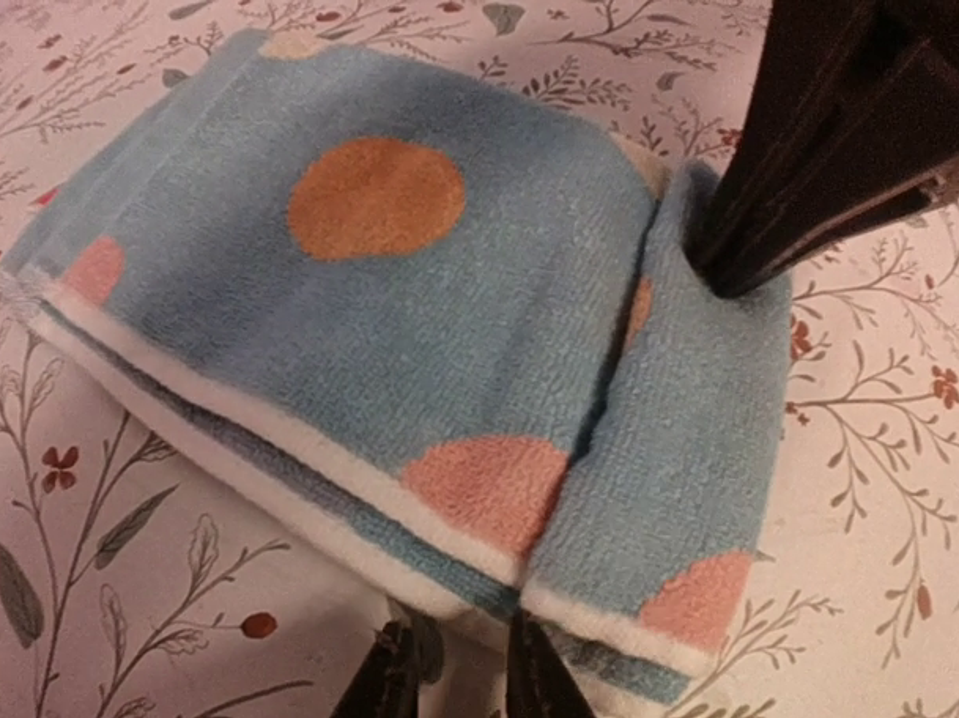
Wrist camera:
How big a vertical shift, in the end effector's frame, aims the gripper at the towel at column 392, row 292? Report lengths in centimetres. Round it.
Up 5 centimeters
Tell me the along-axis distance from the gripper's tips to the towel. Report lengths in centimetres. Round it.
5 centimeters
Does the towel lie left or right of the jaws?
Left
